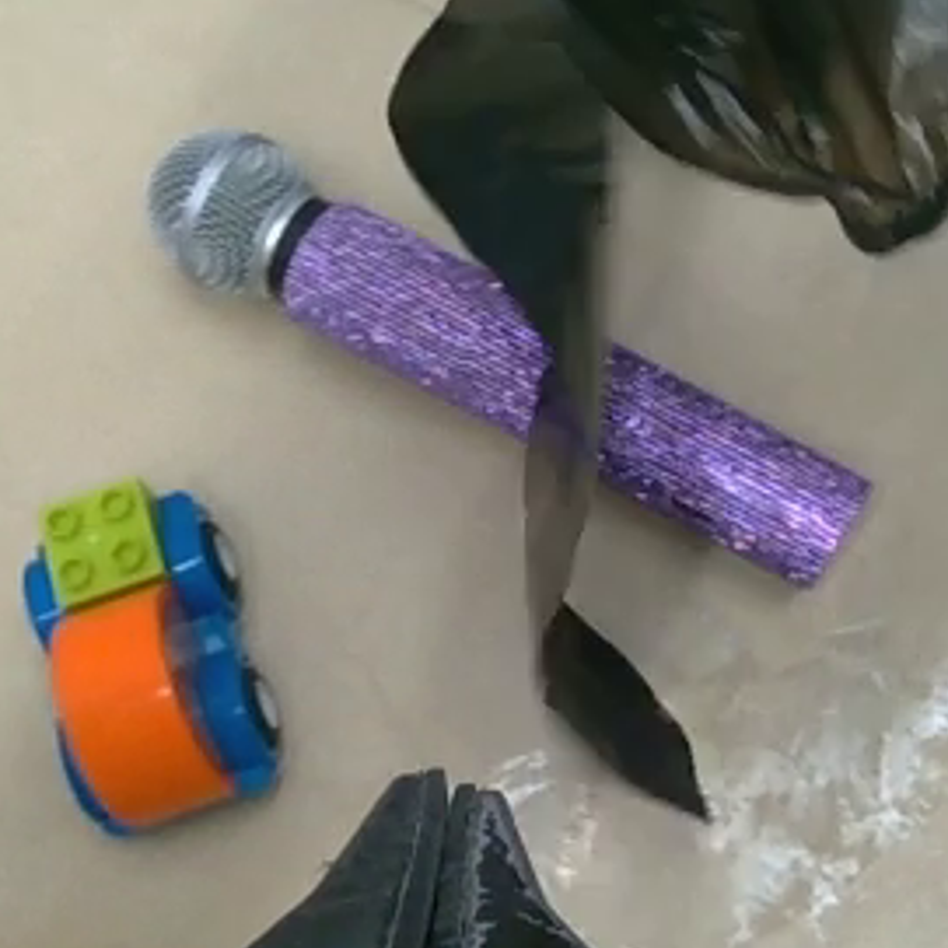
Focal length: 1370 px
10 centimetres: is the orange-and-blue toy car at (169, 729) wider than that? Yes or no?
no
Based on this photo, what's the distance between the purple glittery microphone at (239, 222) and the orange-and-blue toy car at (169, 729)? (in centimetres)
15.6 centimetres
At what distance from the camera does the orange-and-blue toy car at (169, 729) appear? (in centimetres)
36.4 centimetres
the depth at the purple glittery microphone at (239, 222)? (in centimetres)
41.2 centimetres
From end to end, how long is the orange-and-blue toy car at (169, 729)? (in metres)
0.098 metres
